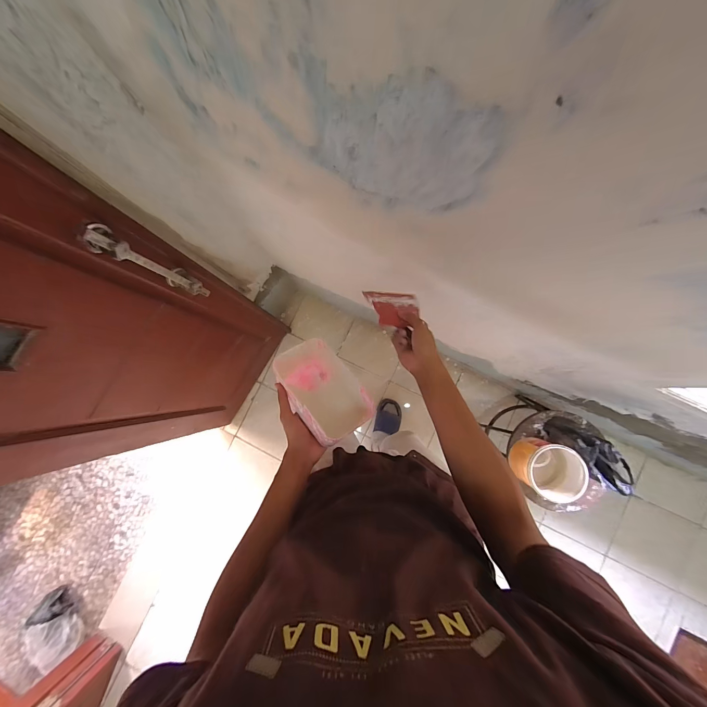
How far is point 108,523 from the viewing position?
1620mm

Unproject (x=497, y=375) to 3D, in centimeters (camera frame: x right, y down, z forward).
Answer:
(68.1, 10.4, 143.4)

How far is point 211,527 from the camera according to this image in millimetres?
1603

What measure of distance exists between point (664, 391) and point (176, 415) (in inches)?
54.35

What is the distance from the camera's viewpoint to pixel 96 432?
31.35 inches

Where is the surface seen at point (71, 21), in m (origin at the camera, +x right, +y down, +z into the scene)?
(-0.430, -0.506, 0.463)

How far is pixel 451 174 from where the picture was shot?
1.294 ft

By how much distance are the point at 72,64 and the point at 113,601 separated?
2154mm

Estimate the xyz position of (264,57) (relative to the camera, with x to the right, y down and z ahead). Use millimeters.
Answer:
(-106, -350, 360)

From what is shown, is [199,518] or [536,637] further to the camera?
[199,518]

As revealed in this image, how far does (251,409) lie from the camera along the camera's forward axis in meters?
1.575

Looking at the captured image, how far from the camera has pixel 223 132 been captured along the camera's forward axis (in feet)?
1.830

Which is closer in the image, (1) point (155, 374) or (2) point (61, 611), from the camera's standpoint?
(1) point (155, 374)

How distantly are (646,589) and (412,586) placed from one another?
5.841 feet

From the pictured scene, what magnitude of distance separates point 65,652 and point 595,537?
2545mm

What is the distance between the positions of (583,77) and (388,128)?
20.2cm

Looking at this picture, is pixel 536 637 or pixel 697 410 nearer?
pixel 536 637

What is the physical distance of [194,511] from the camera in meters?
1.613

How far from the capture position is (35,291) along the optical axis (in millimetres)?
555

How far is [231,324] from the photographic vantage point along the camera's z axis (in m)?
1.071

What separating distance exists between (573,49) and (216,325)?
996 millimetres

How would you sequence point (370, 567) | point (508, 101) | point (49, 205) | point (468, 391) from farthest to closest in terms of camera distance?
point (468, 391) → point (49, 205) → point (370, 567) → point (508, 101)

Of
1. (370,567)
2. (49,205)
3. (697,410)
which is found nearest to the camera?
(370,567)
